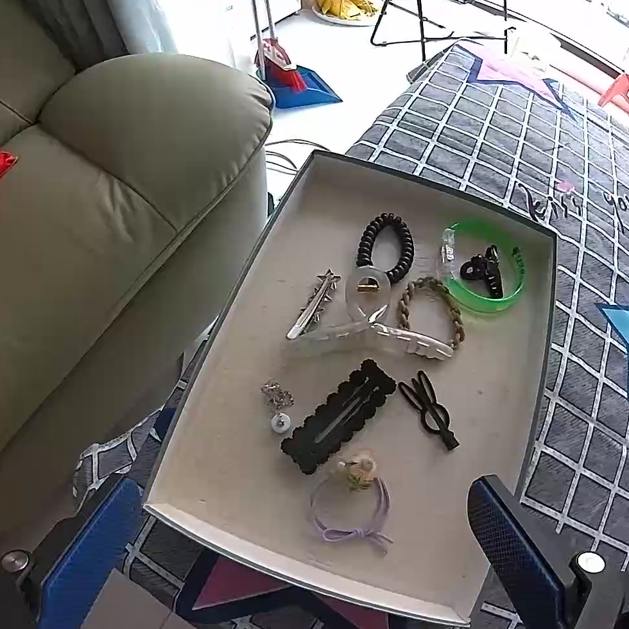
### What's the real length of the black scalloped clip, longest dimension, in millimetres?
It comes to about 81mm.

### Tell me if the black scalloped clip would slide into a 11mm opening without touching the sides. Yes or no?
no

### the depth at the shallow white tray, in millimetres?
It's 246mm away.

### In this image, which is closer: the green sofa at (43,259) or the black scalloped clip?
Pretty sure it's the black scalloped clip.

